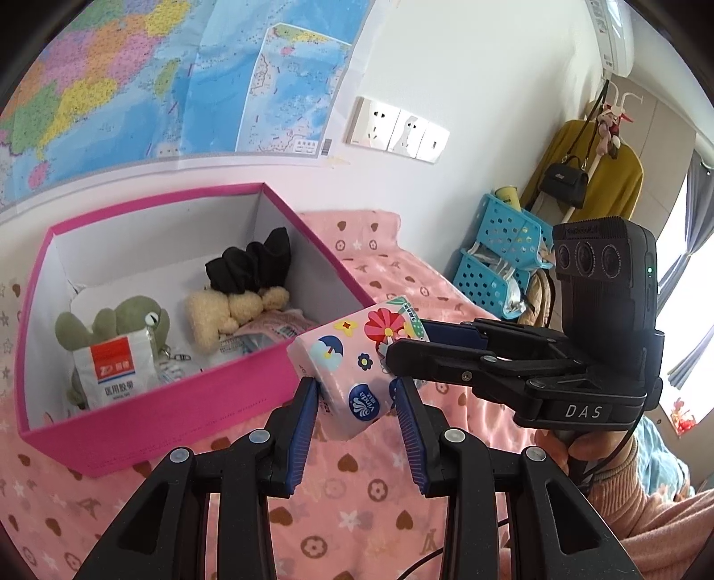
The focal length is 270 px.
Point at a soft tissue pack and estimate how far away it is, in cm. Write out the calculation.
Position in the image: (353, 357)
Endpoints: (343, 317), (390, 411)
Apparent size = sqrt((390 - 343)^2 + (411 - 317)^2) = 105 px
Physical size: about 5.0 cm
Distance from the camera = focal length * physical size / apparent size = 270 * 5.0 / 105 = 12.9 cm
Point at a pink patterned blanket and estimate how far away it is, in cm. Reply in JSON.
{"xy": [348, 491], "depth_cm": 20.3}
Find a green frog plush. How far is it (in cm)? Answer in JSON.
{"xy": [134, 317], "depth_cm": 17.9}
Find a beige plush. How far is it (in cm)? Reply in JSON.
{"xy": [223, 312], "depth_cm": 24.6}
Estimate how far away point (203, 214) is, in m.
0.291
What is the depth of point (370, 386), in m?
0.122
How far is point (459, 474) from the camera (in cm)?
6.2
